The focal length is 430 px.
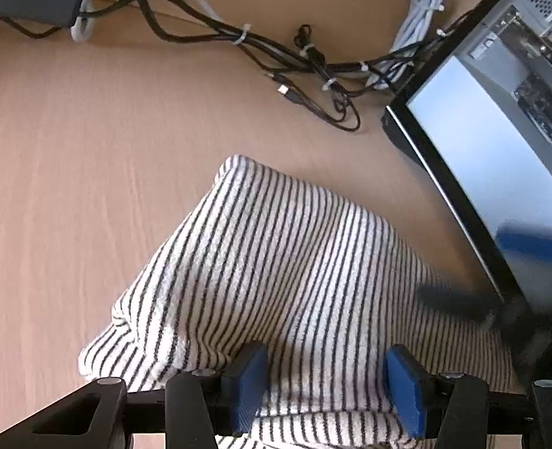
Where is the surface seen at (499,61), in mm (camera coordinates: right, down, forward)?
(247, -191, 420)

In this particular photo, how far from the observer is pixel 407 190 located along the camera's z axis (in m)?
0.412

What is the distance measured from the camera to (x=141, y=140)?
0.270m

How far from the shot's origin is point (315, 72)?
18.07 inches

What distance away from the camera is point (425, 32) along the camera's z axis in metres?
0.448

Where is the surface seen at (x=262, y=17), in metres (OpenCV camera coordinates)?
(-0.019, -0.218, 0.419)

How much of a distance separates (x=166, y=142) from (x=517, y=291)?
305mm

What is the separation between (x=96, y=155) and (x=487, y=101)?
0.353m

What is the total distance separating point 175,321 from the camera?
0.136 meters

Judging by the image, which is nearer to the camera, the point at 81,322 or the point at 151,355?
the point at 151,355

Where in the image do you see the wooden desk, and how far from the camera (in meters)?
(5,218), 0.187 meters

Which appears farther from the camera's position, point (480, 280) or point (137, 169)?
point (480, 280)

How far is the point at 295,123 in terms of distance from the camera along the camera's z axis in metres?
0.385

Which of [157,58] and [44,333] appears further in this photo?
[157,58]

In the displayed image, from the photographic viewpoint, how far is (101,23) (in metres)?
0.331

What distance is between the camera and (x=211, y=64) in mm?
374

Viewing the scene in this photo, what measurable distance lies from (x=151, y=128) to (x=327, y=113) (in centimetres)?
20.2

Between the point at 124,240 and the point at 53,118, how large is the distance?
0.332 ft
